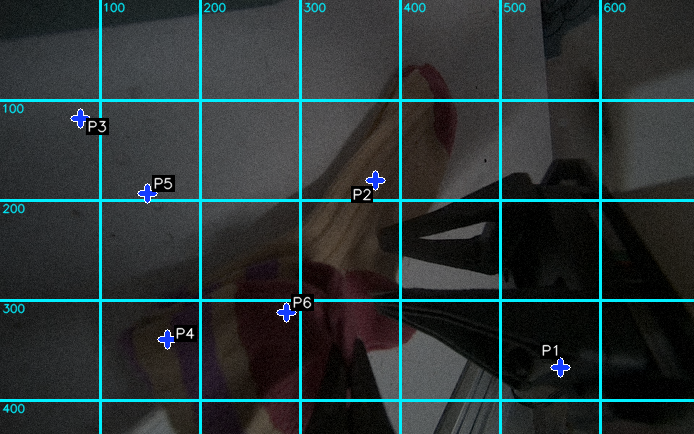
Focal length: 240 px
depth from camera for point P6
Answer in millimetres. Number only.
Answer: 91
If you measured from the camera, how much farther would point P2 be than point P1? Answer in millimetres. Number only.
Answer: 58
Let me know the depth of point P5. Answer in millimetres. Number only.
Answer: 83
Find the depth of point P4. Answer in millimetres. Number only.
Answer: 77
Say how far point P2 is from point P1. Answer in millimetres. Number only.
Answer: 106
